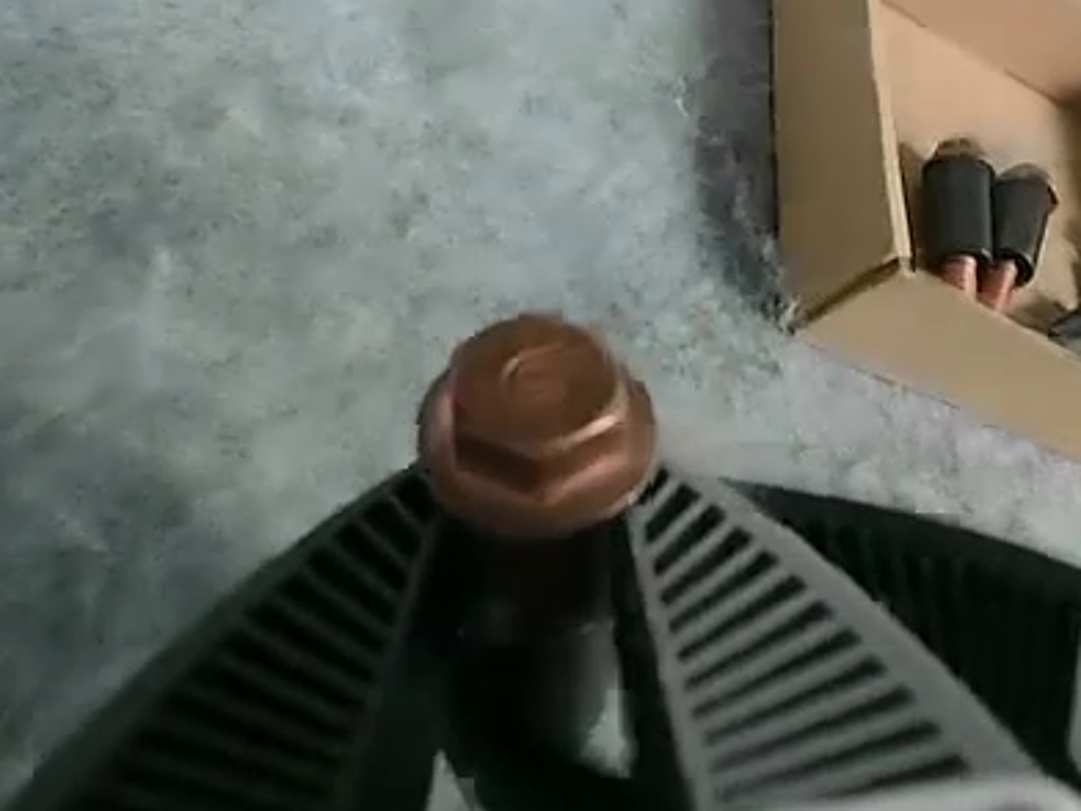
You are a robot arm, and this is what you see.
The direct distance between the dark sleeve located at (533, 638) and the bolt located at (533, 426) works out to 2.4 centimetres.
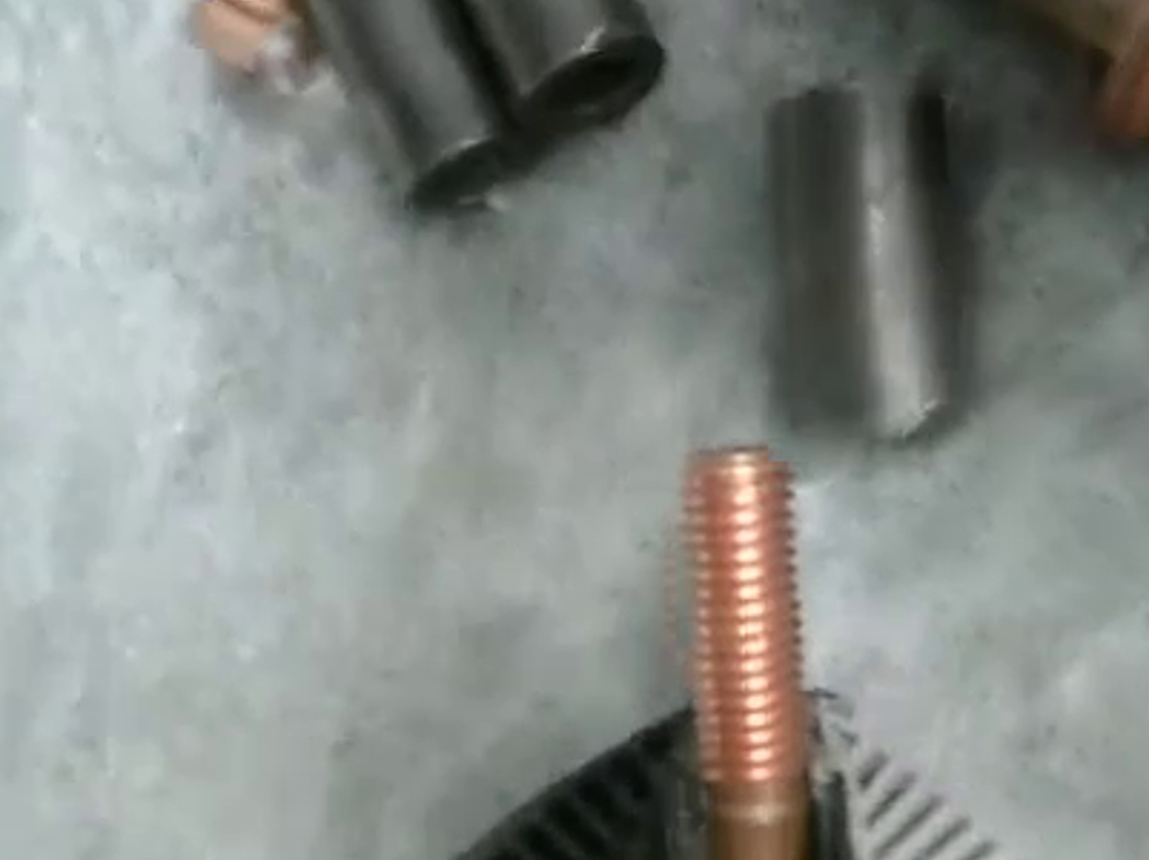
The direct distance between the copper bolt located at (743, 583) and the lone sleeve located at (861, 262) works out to 3.3 centimetres.
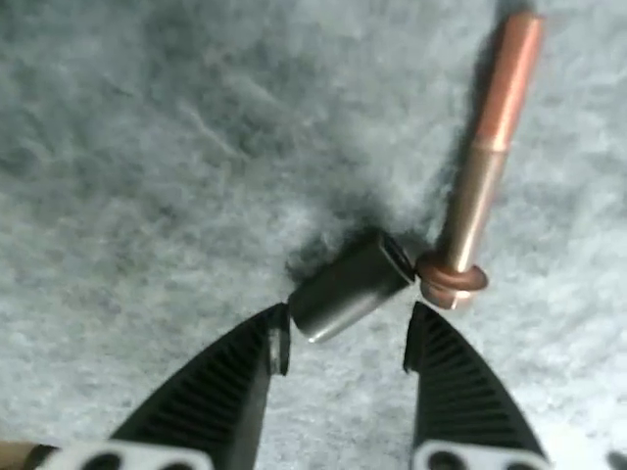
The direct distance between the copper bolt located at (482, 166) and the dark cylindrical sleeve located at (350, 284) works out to 4.6 centimetres.
